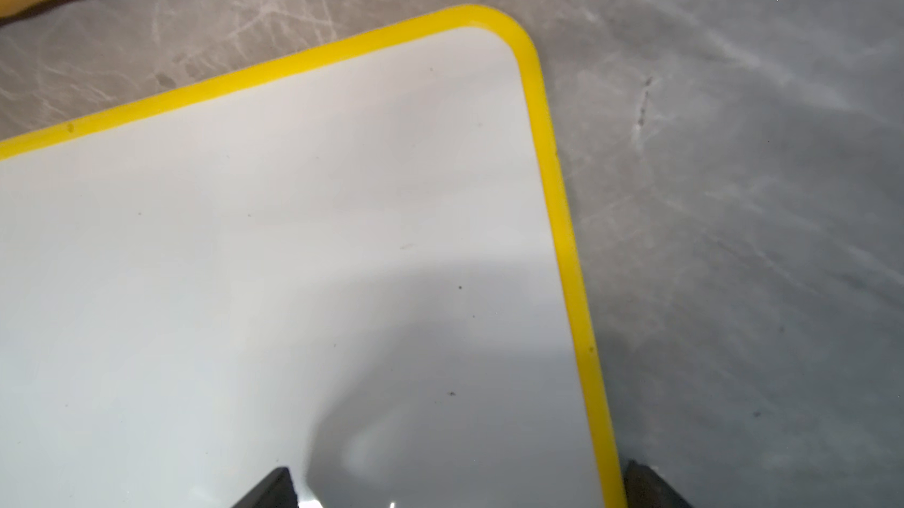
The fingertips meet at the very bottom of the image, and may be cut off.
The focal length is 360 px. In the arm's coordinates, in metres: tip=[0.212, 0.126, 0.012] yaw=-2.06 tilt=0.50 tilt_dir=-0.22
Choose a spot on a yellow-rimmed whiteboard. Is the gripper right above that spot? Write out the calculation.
Yellow-rimmed whiteboard: at (267, 270)
Where the gripper would land: (465, 477)
Error right in the image ≈ -0.060 m
Error up in the image ≈ 0.054 m
Image right, in the arm's axes = (cos(yaw), sin(yaw)) = (cos(-2.06), sin(-2.06)) = (-0.470, -0.883)
Image up, in the arm's axes = (-sin(yaw), cos(yaw)) = (0.883, -0.470)
Move = error right × image right + error up × image up = -0.060 × (-0.470, -0.883) + 0.054 × (0.883, -0.470) = (0.076, 0.028) m
Goal = tip + move = (0.212, 0.126) + (0.076, 0.028) = (0.288, 0.154) m
Distance to move = √(0.076² + 0.028²) = 0.081 m
Lined up (within 0.02 m)? 0.081 ≥ 0.02, so no
